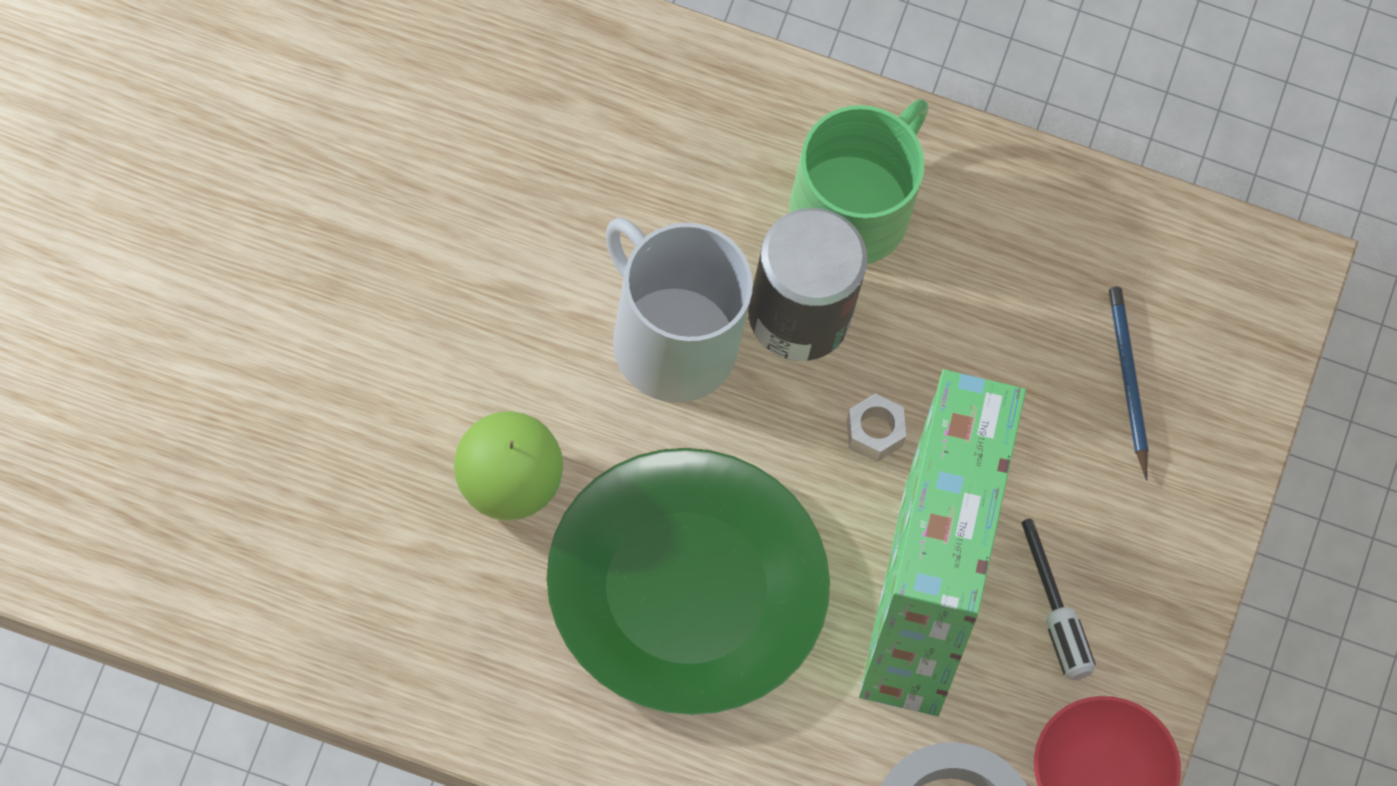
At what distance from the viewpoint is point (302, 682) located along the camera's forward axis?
3.761m

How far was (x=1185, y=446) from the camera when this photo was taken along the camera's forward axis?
3.883 meters

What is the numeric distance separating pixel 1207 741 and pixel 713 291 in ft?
3.087

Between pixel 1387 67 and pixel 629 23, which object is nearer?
pixel 629 23

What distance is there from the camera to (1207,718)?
4.639 metres

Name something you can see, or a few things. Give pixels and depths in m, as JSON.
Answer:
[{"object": "pen", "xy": [1129, 376], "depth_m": 3.889}, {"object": "mug", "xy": [679, 308], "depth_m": 3.886}]

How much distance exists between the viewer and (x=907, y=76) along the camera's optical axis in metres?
4.844

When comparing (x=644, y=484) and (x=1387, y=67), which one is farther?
(x=1387, y=67)

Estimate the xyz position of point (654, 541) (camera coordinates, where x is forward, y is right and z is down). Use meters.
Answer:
(3.818, -0.031, 0.104)

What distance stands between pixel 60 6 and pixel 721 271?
1.723 feet

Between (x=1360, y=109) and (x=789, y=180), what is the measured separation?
1075 millimetres

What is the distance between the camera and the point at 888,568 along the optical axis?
12.460 feet

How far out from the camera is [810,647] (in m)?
3.782

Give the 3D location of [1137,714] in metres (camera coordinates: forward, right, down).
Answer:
(3.782, 0.304, 0.223)

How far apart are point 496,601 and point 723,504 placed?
0.575 feet

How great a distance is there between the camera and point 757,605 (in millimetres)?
3806

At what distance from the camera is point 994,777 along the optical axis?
3752 mm
